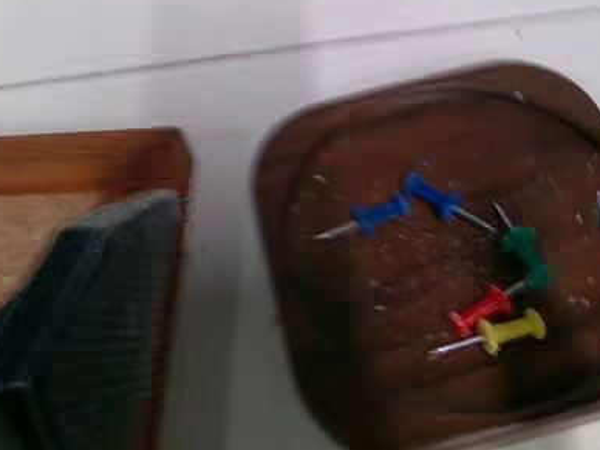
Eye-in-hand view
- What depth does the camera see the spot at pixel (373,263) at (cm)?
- 16.0 cm
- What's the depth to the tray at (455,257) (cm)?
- 15.9 cm
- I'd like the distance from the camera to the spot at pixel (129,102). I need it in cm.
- 20.3 cm
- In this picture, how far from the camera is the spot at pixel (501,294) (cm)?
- 15.2 cm
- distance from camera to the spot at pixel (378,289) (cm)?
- 15.6 cm
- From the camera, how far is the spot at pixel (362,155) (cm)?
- 17.6 cm
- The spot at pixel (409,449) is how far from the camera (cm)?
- 14.1 cm
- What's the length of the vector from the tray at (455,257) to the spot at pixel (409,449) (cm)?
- 4.8 cm
